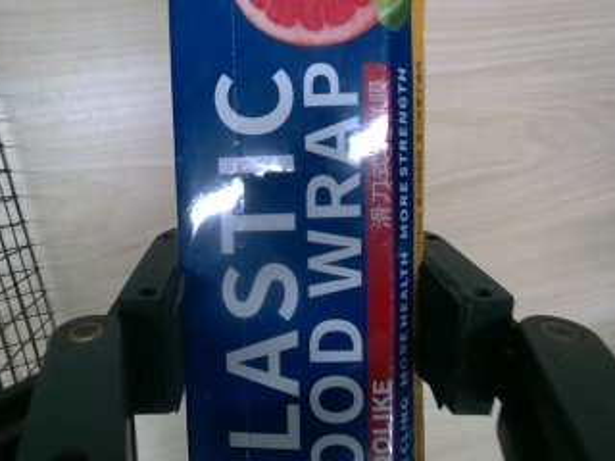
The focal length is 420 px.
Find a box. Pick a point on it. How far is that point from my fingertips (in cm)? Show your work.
Where the fingertips would meet: at (289, 258), depth: about 11.4 cm
Box: at (298, 231), depth: about 7.9 cm
Forward = object depth - fingertip depth = 7.9 - 11.4 = -3.5 cm
Right of the fingertips: about -0.1 cm
Down from the fingertips: about -0.7 cm
Total distance = sqrt(forward^2 + right^2 + down^2) = sqrt((-3.5)^2 + (-0.1)^2 + (-0.7)^2) = 3.6 cm
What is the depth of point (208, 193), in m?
0.080
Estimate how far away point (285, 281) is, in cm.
8.0
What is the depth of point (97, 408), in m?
0.052
